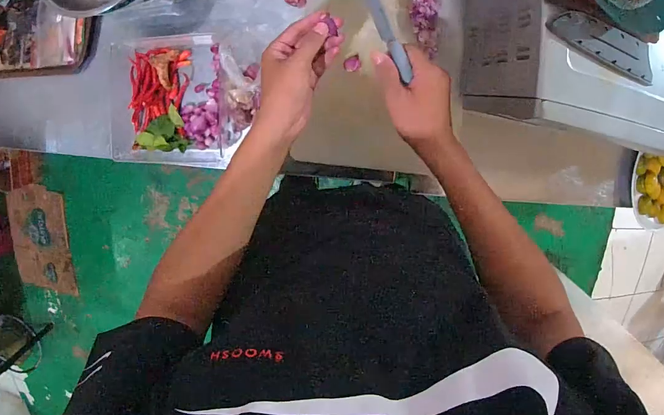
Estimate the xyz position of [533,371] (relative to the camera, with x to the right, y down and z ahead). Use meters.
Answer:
(0.137, 0.114, 0.216)

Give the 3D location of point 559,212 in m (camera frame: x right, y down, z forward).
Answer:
(0.991, 0.046, 1.448)

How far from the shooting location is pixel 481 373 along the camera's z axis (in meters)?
0.222

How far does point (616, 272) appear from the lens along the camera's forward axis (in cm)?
167.9

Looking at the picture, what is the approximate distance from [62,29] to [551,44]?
802mm

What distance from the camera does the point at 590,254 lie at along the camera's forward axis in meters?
1.562

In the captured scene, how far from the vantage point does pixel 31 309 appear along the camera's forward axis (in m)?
1.564

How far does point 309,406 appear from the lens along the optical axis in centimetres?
20.0

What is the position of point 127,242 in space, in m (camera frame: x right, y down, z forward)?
(-0.898, 0.174, 1.508)

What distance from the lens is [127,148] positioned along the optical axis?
0.599 metres

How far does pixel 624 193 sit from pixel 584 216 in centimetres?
92.4

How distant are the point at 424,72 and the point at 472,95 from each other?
203mm

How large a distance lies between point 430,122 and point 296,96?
0.492 ft

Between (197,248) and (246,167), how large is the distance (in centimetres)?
10.1

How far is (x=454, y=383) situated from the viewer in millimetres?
223

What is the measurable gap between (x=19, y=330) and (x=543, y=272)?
2393 millimetres

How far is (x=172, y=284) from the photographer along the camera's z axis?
37.3cm

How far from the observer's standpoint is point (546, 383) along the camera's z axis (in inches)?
8.13
